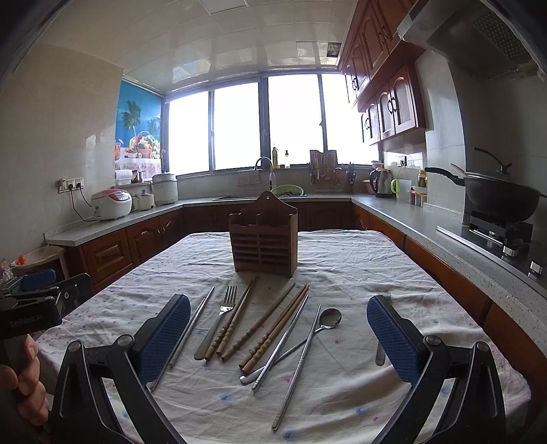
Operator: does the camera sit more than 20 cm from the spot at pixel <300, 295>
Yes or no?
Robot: yes
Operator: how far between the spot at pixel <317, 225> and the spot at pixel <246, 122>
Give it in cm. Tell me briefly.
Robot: The spot at pixel <317, 225> and the spot at pixel <246, 122> are 150.9 cm apart.
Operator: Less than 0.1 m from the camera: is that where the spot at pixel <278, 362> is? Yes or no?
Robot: no
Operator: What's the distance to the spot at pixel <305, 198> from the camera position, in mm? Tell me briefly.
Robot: The camera sees the spot at pixel <305, 198> at a depth of 1570 mm.
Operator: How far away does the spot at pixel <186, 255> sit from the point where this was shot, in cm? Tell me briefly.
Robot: The camera is separated from the spot at pixel <186, 255> by 60.3 cm.
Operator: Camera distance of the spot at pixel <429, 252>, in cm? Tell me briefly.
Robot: Looking through the camera, the spot at pixel <429, 252> is about 47.8 cm away.
